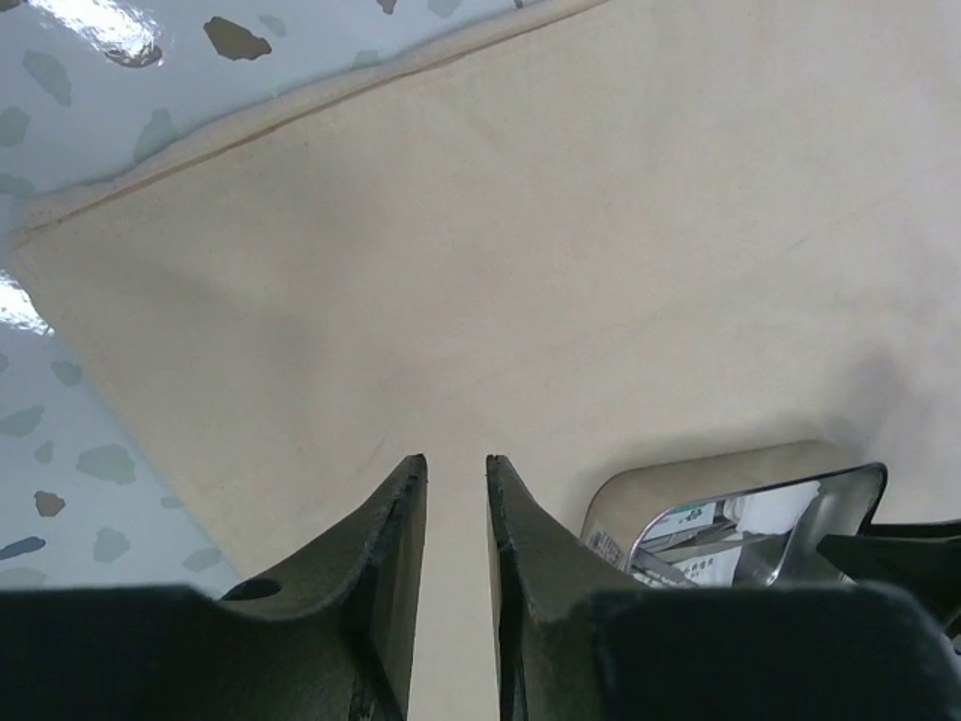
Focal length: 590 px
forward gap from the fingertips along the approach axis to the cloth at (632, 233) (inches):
6.0
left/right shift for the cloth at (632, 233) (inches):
right: 3.0
